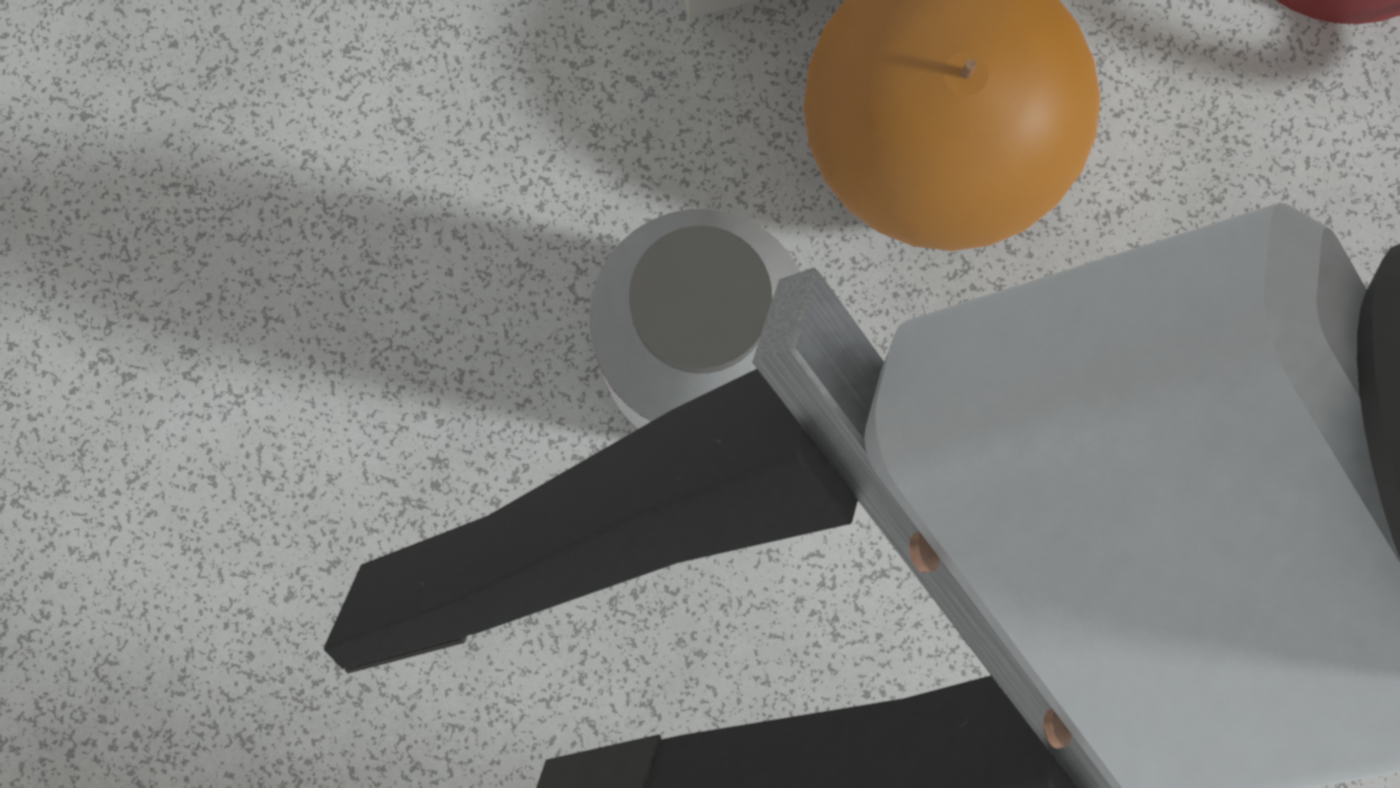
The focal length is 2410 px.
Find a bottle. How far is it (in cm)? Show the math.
Position in the image: (683, 308)
Endpoints: (594, 349), (787, 251)
Size in the image = √((787 − 594)² + (349 − 251)²) = 216 px
True size ≈ 4.8 cm
Distance = focal length × true size / size in the image = 2410 × 4.8 / 216 = 53.6 cm
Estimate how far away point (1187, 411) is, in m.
0.256
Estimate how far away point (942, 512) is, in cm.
27.6
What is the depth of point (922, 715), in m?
0.331
